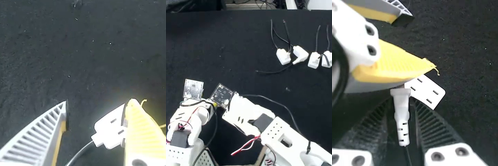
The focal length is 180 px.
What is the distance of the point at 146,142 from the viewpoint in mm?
87

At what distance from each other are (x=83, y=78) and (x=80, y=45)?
0.052m

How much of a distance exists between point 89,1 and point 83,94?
171mm

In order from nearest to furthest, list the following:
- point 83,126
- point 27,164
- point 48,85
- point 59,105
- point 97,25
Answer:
point 27,164 < point 59,105 < point 83,126 < point 48,85 < point 97,25

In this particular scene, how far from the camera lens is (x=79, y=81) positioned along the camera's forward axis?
0.225 metres

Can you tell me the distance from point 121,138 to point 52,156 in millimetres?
92

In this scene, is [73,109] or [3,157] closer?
[3,157]

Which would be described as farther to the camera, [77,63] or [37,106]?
[77,63]

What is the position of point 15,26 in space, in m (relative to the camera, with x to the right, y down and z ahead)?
(-0.101, -0.086, 0.277)

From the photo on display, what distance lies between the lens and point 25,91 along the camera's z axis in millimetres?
221

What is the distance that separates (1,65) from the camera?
0.241m

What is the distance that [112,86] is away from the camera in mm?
221

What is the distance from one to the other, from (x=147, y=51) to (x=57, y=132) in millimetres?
188

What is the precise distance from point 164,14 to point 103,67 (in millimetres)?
139

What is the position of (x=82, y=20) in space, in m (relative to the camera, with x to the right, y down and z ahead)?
(-0.001, -0.096, 0.278)

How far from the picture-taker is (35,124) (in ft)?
0.337

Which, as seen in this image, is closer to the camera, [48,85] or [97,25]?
[48,85]

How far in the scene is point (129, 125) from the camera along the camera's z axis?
10.3 centimetres

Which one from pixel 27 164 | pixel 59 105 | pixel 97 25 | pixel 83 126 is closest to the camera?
pixel 27 164

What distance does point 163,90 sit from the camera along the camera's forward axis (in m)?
0.216

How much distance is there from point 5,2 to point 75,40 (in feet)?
0.478

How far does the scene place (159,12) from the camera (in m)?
0.282

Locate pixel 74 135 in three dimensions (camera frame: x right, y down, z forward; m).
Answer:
(-0.009, 0.055, 0.194)
